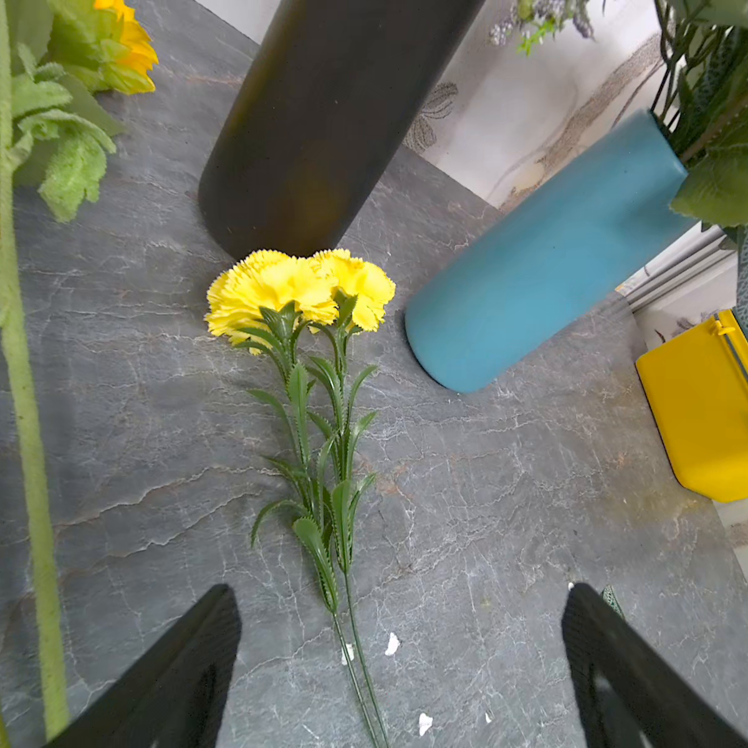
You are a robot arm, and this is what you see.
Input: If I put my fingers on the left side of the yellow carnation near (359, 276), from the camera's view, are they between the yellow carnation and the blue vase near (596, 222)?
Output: no
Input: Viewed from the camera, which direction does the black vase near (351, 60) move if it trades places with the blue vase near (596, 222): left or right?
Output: right
